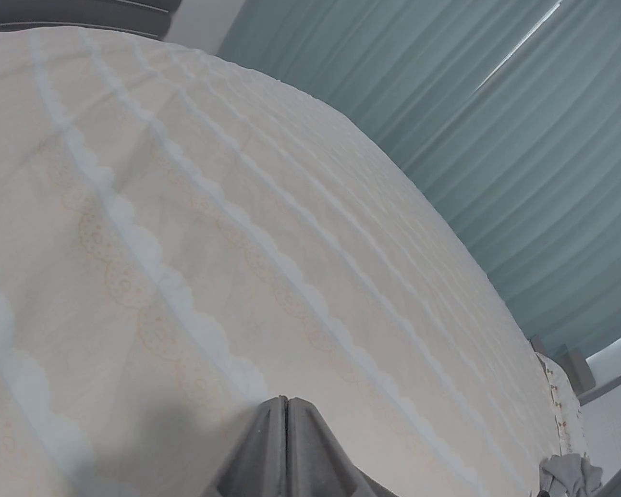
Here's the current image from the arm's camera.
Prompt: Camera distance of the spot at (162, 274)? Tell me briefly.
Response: Its depth is about 0.113 m.

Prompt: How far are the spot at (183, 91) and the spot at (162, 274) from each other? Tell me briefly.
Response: roughly 0.276 m

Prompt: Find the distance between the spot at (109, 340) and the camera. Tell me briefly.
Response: 0.078 m.

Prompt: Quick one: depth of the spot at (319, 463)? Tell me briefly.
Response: Somewhere near 0.051 m.

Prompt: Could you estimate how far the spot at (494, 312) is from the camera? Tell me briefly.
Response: The camera is 0.631 m from the spot at (494, 312).

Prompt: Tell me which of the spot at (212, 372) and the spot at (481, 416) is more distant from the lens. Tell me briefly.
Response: The spot at (481, 416), by depth.

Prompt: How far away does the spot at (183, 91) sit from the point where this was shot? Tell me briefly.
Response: The camera is 0.265 m from the spot at (183, 91).

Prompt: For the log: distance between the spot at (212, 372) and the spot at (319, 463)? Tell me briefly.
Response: They're about 0.068 m apart.

